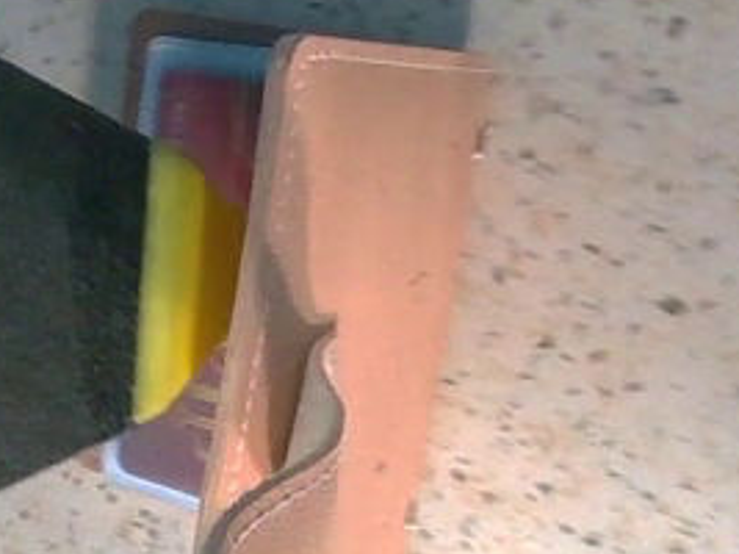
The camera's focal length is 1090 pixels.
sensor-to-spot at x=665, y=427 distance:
20.6 cm
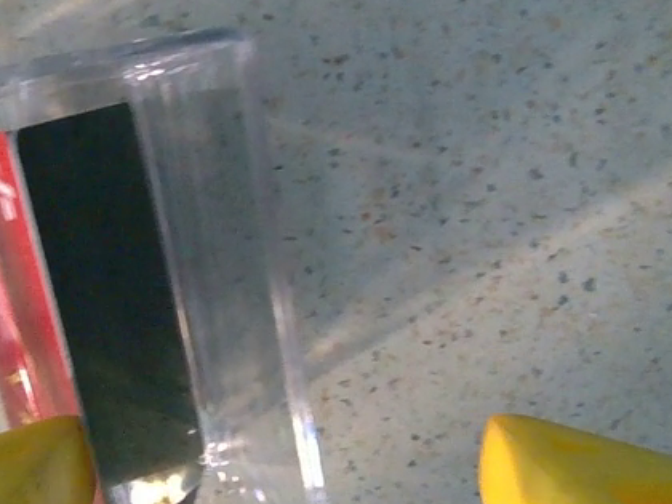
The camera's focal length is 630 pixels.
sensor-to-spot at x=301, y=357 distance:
17.0 cm
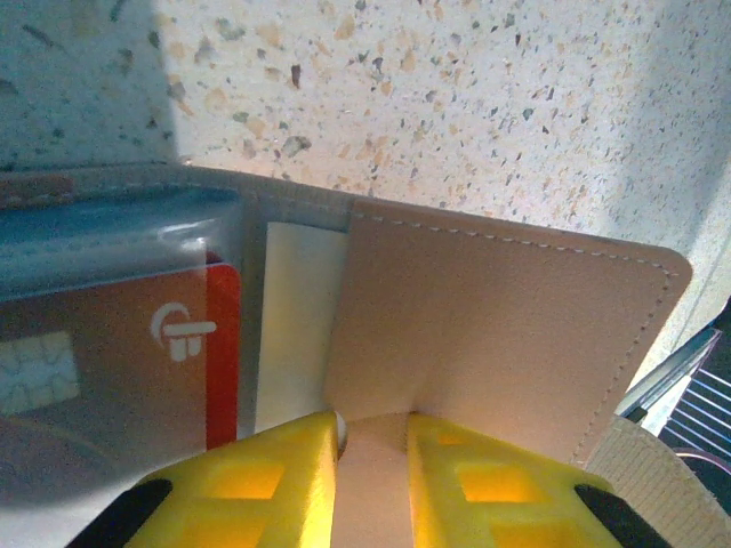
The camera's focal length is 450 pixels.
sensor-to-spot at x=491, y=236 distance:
7.1 cm
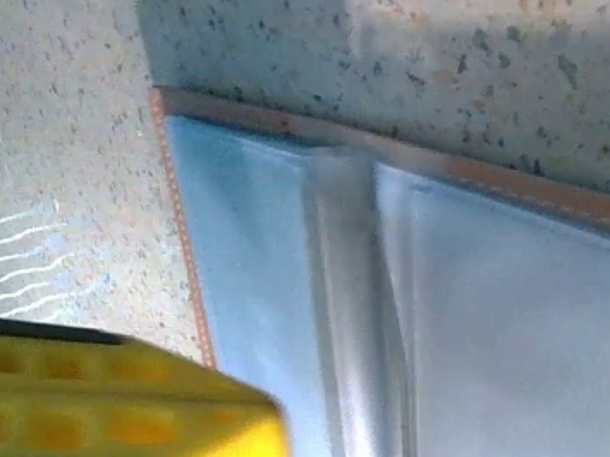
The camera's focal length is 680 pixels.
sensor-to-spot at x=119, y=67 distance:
20.8 cm
